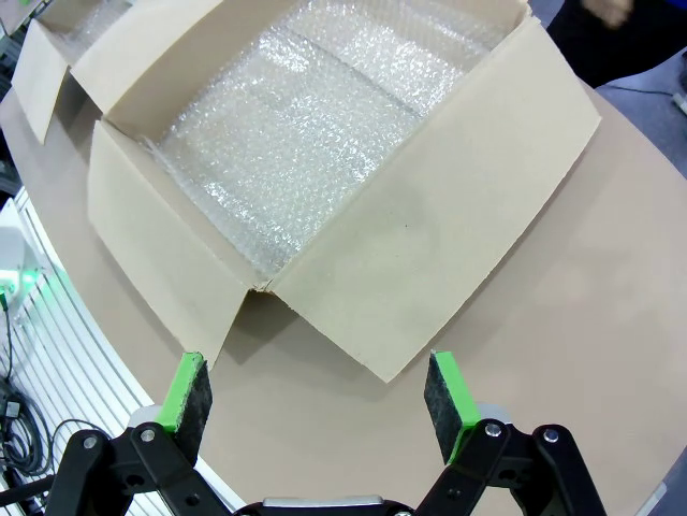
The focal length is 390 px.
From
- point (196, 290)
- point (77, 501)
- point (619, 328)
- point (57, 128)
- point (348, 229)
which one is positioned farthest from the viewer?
point (57, 128)

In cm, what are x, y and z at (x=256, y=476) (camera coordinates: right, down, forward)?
(-8.8, 21.1, 34.4)

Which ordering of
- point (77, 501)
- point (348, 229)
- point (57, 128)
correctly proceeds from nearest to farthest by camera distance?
point (77, 501)
point (348, 229)
point (57, 128)

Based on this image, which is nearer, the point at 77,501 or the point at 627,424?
the point at 77,501

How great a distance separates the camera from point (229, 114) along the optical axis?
39.9cm

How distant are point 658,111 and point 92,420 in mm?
2039

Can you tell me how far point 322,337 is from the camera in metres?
0.355

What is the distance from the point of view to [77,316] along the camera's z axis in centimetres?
56.6

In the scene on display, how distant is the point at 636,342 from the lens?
309mm

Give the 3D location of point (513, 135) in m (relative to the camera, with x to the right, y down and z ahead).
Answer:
(0.129, -0.099, 0.265)

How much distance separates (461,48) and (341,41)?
0.435 feet

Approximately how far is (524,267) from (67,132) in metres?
0.635

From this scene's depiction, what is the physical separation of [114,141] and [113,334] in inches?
8.67

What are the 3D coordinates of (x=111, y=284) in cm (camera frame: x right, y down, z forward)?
(-27.5, 2.2, 40.2)

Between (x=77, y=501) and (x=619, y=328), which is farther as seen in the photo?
(x=619, y=328)

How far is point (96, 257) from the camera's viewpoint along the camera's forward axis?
412mm

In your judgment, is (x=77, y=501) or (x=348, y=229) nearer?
(x=77, y=501)

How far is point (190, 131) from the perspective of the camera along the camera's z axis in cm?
40.2

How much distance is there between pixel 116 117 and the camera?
0.346 m

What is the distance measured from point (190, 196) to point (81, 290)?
8.00 inches

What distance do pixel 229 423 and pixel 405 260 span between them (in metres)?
0.243

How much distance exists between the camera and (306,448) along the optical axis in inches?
13.46

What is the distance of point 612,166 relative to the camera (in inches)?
13.41
